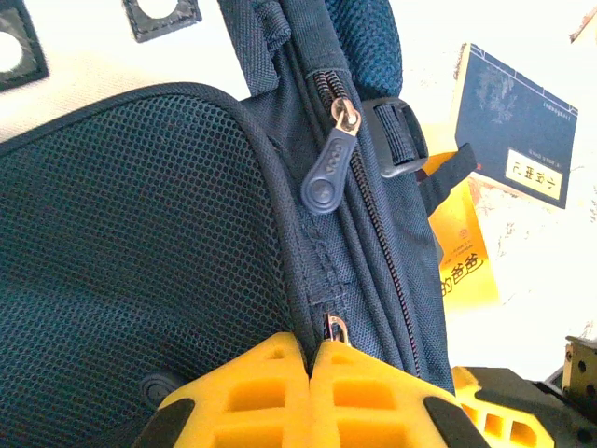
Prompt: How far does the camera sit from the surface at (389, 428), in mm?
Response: 58

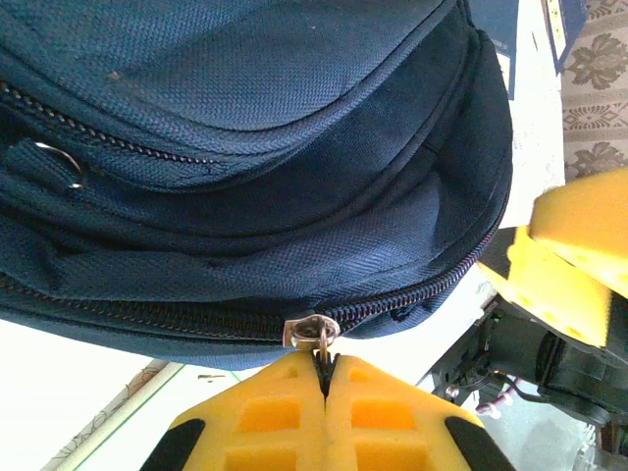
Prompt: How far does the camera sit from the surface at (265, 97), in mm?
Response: 85

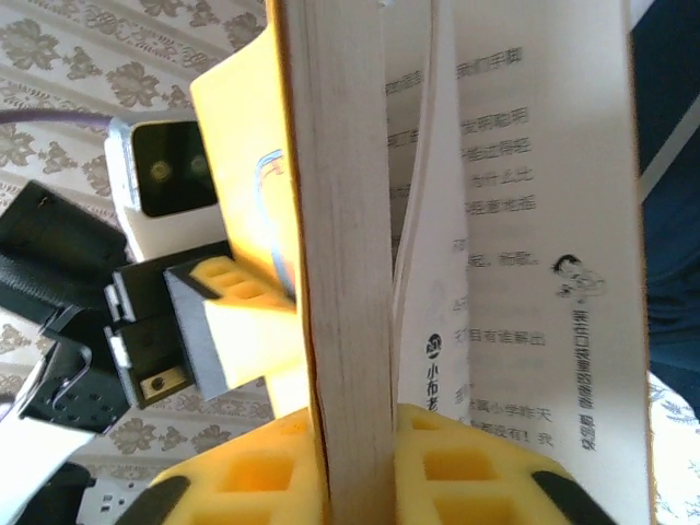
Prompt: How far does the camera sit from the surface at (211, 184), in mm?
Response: 201

